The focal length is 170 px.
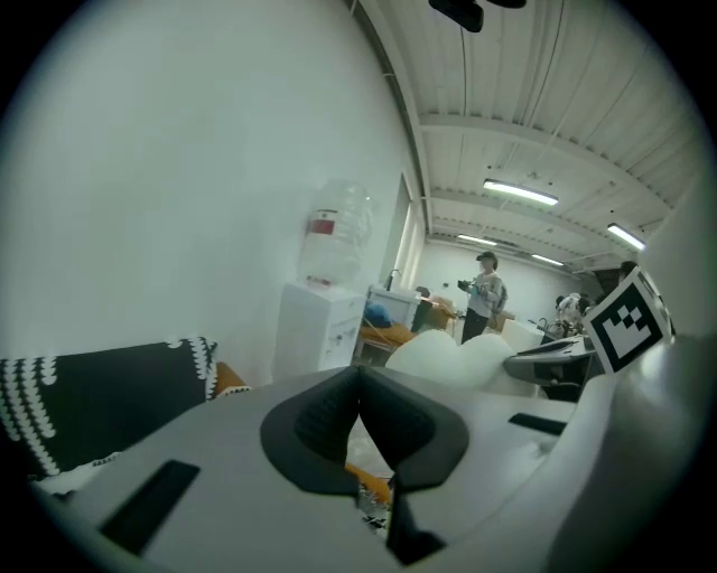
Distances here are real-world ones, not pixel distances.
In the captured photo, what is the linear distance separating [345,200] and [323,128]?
1.417ft

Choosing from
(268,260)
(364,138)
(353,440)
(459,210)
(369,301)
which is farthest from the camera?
(459,210)

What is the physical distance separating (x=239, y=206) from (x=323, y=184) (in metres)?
0.465

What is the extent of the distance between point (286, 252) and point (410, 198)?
3388mm

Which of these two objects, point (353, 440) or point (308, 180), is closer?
point (308, 180)

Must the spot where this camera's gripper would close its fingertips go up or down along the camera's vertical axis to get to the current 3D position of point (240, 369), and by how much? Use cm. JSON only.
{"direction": "down", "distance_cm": 32.6}

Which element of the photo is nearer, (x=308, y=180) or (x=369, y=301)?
(x=308, y=180)

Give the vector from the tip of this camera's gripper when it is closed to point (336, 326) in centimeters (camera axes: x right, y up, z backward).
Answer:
(-8.8, -12.6, -58.4)

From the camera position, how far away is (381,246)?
1.826m

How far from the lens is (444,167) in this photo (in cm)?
245.1

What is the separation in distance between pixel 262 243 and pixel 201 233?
23.2 cm

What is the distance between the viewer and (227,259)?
1.618 feet

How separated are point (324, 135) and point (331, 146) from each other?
71 mm

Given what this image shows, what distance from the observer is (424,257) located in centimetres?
580.1

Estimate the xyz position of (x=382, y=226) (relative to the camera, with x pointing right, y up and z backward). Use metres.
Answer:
(0.279, 0.594, -1.717)

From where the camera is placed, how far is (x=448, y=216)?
4.566 m

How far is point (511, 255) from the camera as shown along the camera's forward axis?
471.5cm

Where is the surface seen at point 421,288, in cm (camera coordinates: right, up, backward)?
(201.2, -15.1, -500.0)

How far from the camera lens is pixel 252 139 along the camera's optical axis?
420 mm

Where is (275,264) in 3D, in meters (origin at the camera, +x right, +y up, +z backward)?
(-0.343, 0.079, -0.681)

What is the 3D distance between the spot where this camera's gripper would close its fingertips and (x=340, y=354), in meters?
0.763

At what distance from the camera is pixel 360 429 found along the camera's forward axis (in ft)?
2.981

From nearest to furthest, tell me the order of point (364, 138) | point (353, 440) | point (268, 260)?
point (268, 260), point (353, 440), point (364, 138)

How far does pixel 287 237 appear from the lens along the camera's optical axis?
0.702 m

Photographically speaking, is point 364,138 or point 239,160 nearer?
point 239,160

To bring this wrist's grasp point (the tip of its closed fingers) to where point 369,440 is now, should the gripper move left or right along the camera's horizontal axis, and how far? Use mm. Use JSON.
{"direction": "right", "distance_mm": 74}

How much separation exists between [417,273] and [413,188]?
10.851 ft
